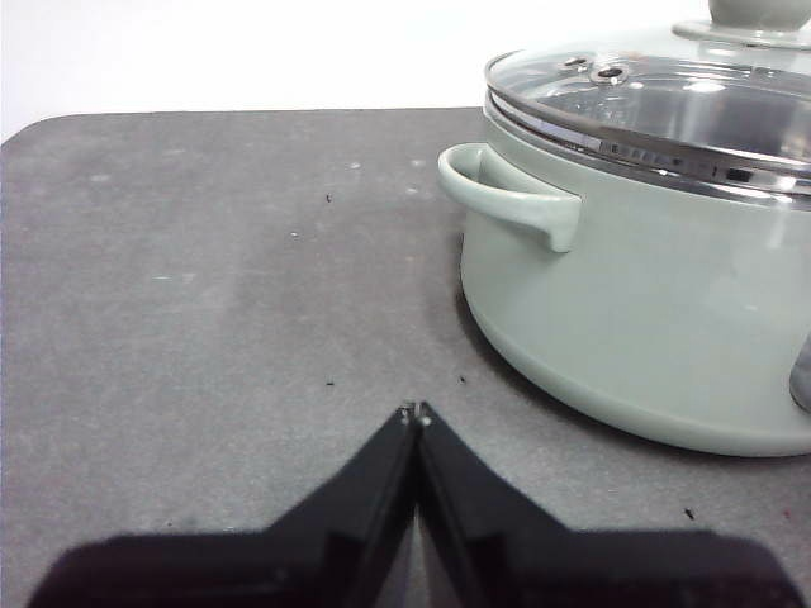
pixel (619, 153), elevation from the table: 13.8 cm
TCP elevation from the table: 11.4 cm
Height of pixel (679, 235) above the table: 11.5 cm
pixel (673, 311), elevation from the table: 8.5 cm
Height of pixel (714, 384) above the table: 5.7 cm
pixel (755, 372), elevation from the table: 6.6 cm
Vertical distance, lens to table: 20.8 cm
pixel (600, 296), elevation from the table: 8.2 cm
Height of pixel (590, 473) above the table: 0.0 cm
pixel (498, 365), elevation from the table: 0.0 cm
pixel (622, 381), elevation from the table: 4.6 cm
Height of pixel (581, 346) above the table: 5.4 cm
